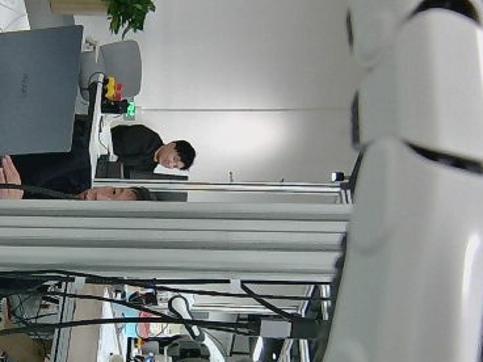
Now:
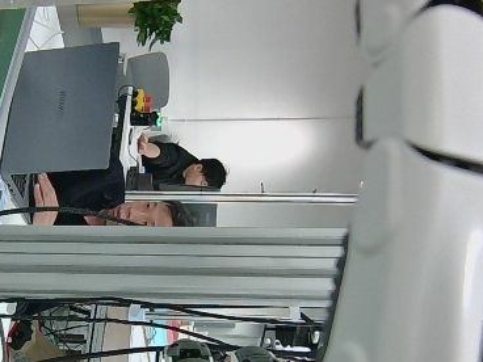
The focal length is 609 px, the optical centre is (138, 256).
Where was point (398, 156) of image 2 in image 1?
moved
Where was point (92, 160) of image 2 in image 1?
[55, 143]
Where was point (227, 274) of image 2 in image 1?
[171, 248]
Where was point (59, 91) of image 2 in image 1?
[22, 73]
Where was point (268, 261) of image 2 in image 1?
[211, 235]
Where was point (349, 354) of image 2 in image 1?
moved
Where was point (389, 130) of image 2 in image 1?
moved
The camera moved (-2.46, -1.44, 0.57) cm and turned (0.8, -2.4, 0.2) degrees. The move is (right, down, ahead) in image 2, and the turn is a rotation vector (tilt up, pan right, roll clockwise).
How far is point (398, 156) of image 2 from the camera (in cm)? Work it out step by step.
In image 1: it moved, so can't triangulate
Depth ≈ 16.1 cm
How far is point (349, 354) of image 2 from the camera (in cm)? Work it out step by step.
In image 1: it moved, so can't triangulate
Depth ≈ 15.9 cm
